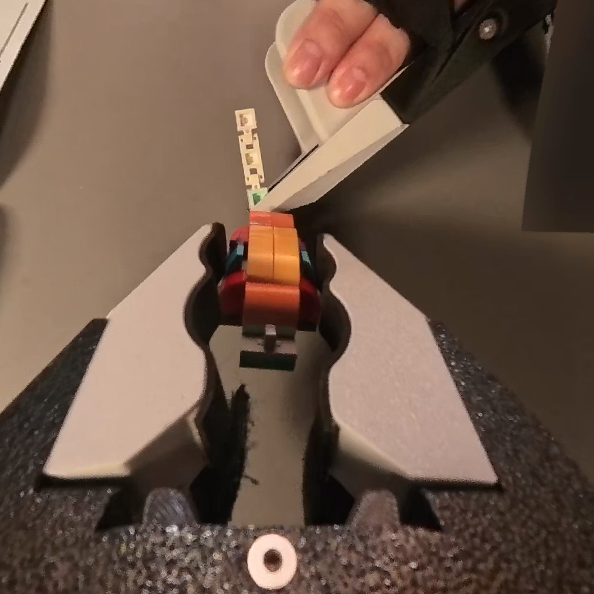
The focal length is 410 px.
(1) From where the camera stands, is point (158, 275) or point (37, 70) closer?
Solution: point (158, 275)
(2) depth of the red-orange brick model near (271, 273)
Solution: 12.5 centimeters
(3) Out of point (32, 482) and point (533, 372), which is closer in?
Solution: point (32, 482)
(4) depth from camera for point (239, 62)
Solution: 21.0 centimeters
